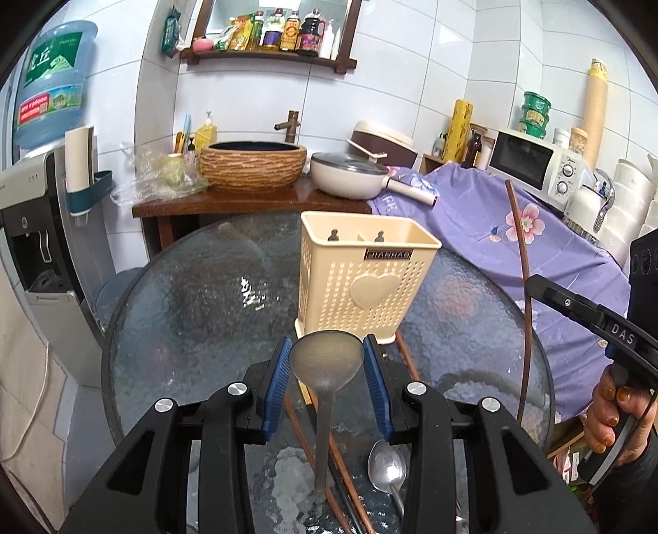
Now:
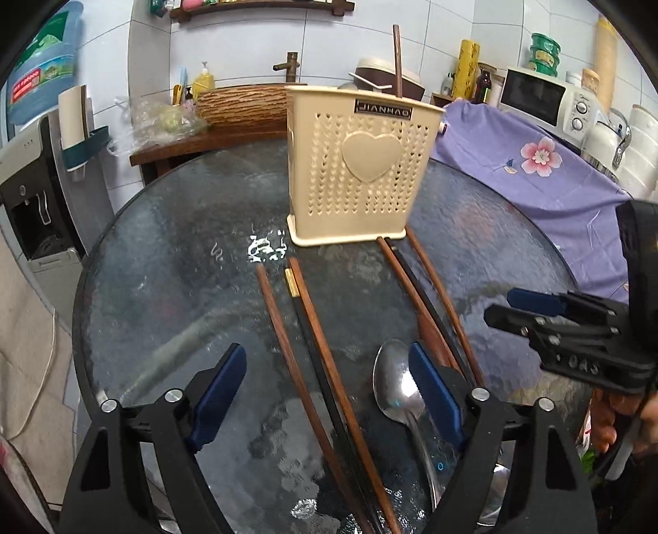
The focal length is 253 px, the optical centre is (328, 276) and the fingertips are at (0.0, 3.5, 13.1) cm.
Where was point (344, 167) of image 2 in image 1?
[350, 300]
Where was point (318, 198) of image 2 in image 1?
[326, 321]
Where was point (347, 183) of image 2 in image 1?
[351, 310]
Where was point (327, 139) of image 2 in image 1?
[338, 281]
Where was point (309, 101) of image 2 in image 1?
[327, 253]
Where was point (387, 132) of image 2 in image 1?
[388, 272]
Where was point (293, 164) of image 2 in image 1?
[307, 292]
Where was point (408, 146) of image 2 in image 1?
[405, 279]
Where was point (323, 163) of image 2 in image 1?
[333, 298]
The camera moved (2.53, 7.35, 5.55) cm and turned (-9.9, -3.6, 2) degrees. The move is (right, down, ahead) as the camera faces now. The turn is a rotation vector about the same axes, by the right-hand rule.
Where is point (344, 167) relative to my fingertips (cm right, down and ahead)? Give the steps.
In image 1: (350, 300)
Lens distortion: too large to triangulate
Depth ≈ 20.5 cm
Right of the camera ≈ 1.3 cm
Down from the camera ≈ -9.4 cm
From the fingertips = (right, down, depth) − fingertips = (1.3, -9.4, 20.5) − (0.0, 3.5, 13.1) = (1.3, -12.9, 7.4) cm
Would the fingertips close on that exact spot? no
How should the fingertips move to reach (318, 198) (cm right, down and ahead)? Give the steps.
In image 1: (326, 321)
Lens distortion: small
Without the rotation = (326, 321) rotated by (9.9, 3.6, -2) degrees = (343, 277)
Shift in y = 277 − 198 = 79 px
Pixels from centre = 277 − 276 = 1 px
Depth = (focal length × move down − pixels from centre × move ahead) ÷ shift = (253 × 7.35 − 1 × 5.55) ÷ 79 = (1859.55 − 5.55) ÷ 79 = 1854 ÷ 79 = 23.5 cm
Right of the camera ≈ -1.0 cm
Down from the camera ≈ -7.5 cm
From the fingertips = (right, down, depth) − fingertips = (-1.0, -7.5, 23.5) − (0.0, 3.5, 13.1) = (-1.0, -11.0, 10.4) cm
Would the fingertips close on that exact spot? no
